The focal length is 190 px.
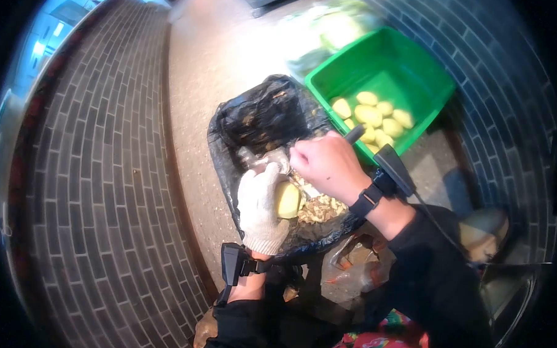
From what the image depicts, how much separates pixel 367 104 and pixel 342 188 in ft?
2.08

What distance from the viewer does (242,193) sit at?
306mm

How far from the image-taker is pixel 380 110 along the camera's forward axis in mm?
670

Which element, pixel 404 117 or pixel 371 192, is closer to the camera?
pixel 371 192

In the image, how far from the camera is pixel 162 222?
78.4 centimetres

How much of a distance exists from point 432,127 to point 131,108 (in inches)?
62.83

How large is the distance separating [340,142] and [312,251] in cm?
36.7

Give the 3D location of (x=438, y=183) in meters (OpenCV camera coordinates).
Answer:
(0.737, 0.047, 0.635)

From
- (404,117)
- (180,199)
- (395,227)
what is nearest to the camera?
(395,227)

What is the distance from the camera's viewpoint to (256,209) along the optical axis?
0.28 metres

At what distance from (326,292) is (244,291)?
2.101ft

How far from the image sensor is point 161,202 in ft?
2.69

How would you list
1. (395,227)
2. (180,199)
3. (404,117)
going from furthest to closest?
(180,199)
(404,117)
(395,227)

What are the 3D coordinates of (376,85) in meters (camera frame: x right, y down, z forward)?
(0.430, -0.388, 0.679)

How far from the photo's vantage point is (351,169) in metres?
0.24

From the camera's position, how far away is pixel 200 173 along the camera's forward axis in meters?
0.99

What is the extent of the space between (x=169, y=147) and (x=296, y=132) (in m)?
0.82

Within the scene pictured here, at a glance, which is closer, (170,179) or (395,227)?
(395,227)

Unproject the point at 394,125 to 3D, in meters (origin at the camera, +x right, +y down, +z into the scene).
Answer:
(0.476, -0.199, 0.652)

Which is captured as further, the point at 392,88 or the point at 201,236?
the point at 201,236

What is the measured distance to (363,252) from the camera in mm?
722

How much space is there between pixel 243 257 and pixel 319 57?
75.3 centimetres

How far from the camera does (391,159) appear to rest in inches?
7.91
